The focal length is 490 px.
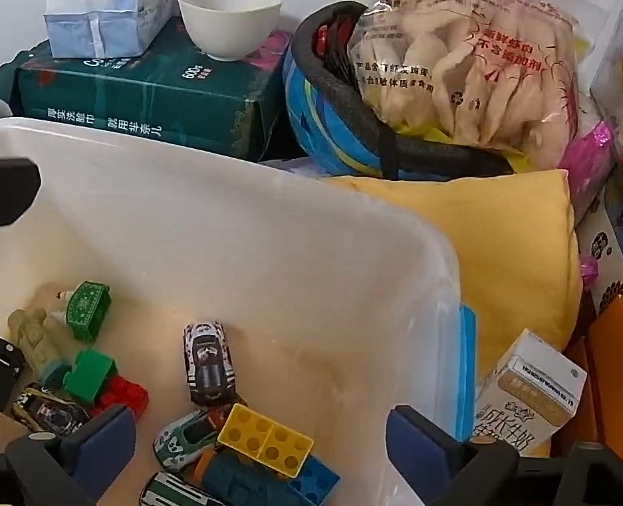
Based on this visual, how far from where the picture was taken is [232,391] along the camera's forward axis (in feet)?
0.948

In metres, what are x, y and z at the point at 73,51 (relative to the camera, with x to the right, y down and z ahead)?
(-0.232, -0.209, 0.428)

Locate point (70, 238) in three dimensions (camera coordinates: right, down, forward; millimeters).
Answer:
(-154, -12, 291)

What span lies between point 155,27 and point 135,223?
0.981 ft

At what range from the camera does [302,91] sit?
1.383 feet

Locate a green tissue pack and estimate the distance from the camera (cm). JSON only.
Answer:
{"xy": [149, 104], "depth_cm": 42.8}

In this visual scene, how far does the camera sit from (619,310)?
0.333m

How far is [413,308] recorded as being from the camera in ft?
0.801

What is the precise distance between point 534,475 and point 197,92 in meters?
0.413

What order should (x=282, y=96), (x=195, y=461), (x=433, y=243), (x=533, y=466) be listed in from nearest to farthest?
(x=533, y=466)
(x=433, y=243)
(x=195, y=461)
(x=282, y=96)

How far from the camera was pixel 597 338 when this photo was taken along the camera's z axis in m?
0.350

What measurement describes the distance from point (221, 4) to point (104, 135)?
0.298 meters

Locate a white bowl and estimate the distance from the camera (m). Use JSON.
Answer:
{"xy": [229, 20], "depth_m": 0.418}

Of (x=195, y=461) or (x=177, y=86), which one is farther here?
(x=177, y=86)

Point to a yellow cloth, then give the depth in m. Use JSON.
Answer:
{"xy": [495, 237], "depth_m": 0.342}

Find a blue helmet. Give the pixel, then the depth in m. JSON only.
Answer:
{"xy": [355, 130], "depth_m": 0.409}

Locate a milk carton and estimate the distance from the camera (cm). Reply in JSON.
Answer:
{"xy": [528, 389], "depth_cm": 23.6}

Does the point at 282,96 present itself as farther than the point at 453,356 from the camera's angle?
Yes

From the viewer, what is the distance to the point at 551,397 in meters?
0.229

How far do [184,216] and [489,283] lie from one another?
0.210m

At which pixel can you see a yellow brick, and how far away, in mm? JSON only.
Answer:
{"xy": [265, 439], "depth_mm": 249}

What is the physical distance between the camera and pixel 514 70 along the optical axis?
0.370m

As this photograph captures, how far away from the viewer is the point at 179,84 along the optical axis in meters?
0.422
